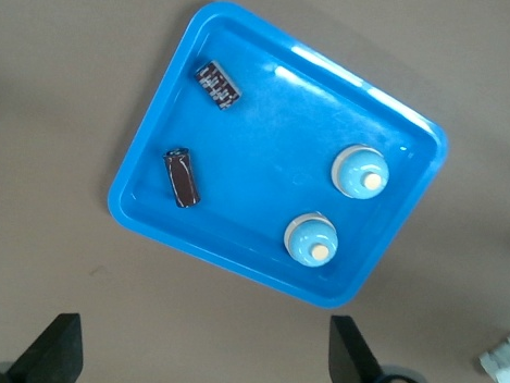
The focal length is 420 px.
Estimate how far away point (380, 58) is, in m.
0.476
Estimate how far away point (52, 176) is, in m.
0.468
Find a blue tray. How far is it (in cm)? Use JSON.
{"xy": [207, 22], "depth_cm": 41.1}
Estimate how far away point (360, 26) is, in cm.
46.2
